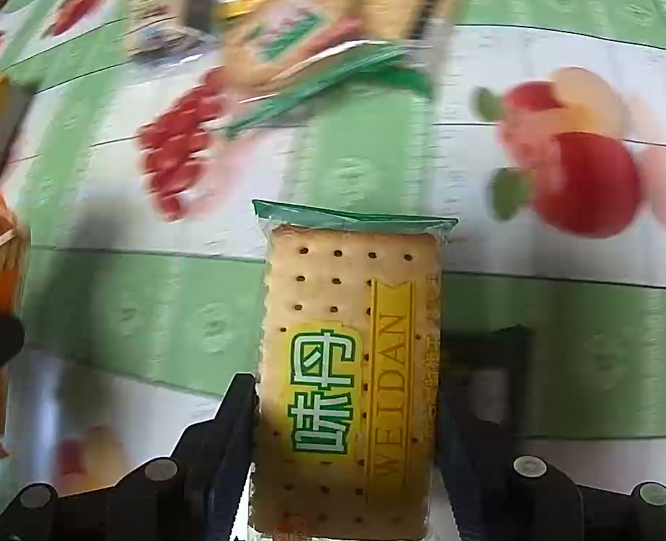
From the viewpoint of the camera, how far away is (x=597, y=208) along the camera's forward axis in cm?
15.4

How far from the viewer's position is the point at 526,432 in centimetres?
13.7

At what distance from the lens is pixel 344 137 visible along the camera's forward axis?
192mm

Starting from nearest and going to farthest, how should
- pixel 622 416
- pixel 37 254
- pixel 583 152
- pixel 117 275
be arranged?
1. pixel 622 416
2. pixel 583 152
3. pixel 117 275
4. pixel 37 254

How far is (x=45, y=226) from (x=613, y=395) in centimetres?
30.1

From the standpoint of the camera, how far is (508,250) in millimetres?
158

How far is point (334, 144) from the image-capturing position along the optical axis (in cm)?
19.2

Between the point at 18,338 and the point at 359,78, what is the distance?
0.631 feet

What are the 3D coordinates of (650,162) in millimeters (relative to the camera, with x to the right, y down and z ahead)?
(139, -47, 153)

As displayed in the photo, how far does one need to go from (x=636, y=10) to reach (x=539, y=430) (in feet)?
0.771

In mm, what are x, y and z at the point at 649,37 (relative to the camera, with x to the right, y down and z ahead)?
(172, -128, 171)

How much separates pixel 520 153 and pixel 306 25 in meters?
0.110

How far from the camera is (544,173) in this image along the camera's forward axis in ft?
0.537

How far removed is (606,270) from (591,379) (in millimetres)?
42

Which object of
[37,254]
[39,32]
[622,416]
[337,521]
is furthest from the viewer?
[39,32]

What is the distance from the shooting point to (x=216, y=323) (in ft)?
0.586

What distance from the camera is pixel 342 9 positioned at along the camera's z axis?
17.5cm

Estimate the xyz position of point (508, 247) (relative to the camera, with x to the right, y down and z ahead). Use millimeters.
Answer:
(67, -9, 159)

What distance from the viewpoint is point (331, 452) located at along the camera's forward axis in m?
0.100

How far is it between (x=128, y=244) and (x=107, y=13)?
0.801 ft

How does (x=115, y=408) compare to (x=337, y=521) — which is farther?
(x=115, y=408)

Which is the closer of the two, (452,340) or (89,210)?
(452,340)

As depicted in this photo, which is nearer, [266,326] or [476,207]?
[266,326]
